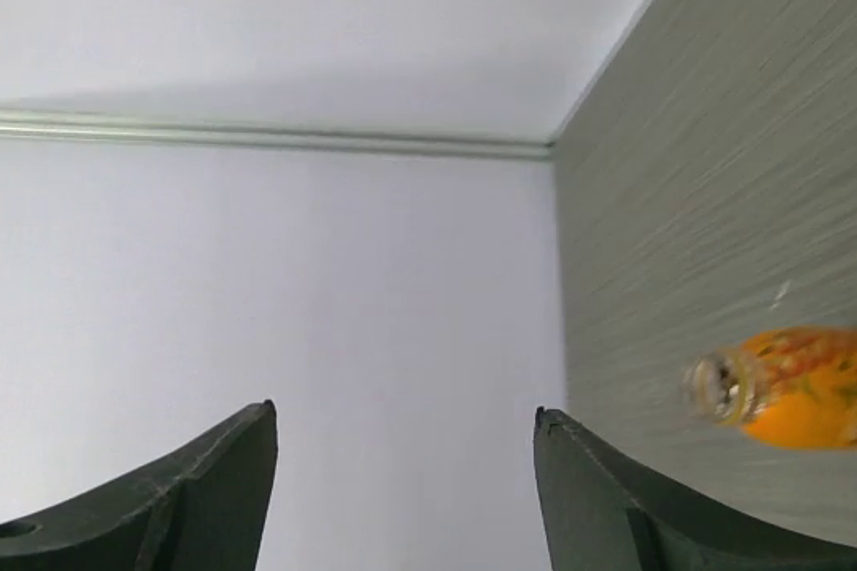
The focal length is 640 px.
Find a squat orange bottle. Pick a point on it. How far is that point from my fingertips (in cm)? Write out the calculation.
Where the fingertips would meet: pixel (401, 418), depth ~ 14.9 cm
Squat orange bottle: pixel (801, 387), depth ~ 30.2 cm
Ahead = object depth - fingertip depth = 30.2 - 14.9 = 15.3 cm
Right of the fingertips ~ 18.9 cm
Down from the fingertips ~ 0.4 cm
Distance = sqrt(ahead**2 + right**2 + down**2) = sqrt(15.3**2 + 18.9**2 + 0.4**2) = 24.3 cm
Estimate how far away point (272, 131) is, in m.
0.914
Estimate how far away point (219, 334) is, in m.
0.871
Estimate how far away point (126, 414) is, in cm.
83.9
